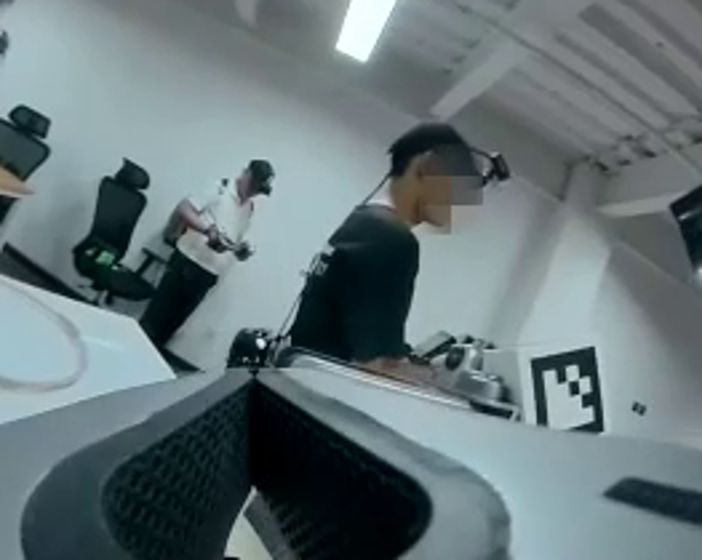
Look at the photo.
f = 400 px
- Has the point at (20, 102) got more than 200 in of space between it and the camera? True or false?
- false
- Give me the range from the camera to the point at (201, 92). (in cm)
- 272.7 cm
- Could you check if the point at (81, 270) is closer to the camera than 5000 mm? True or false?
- true
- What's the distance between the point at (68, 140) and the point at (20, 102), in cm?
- 63.0 cm
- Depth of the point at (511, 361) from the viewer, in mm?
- 241 mm
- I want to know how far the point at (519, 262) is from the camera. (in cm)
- 338.3 cm
